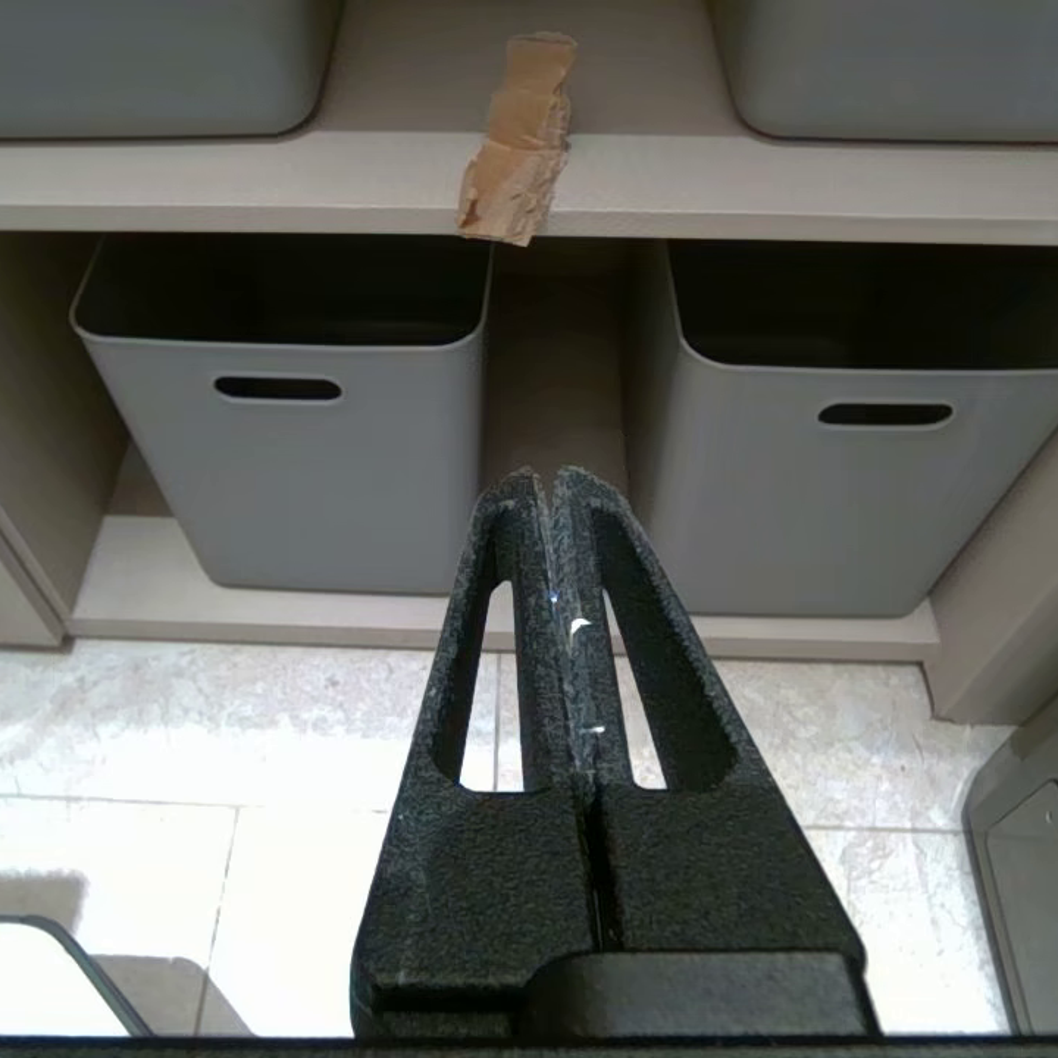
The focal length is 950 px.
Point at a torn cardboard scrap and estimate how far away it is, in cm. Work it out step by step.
Position in the image: (515, 166)
Endpoints: (489, 127), (567, 153)
Size in the image = √((567 − 489)² + (153 − 127)²) = 82 px
Real size ≈ 4.2 cm
Depth = focal length × real size ÷ size in the image = 950 × 4.2 ÷ 82 = 48.7 cm
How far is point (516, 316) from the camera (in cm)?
103.3
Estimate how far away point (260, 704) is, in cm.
80.2
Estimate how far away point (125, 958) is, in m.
0.680
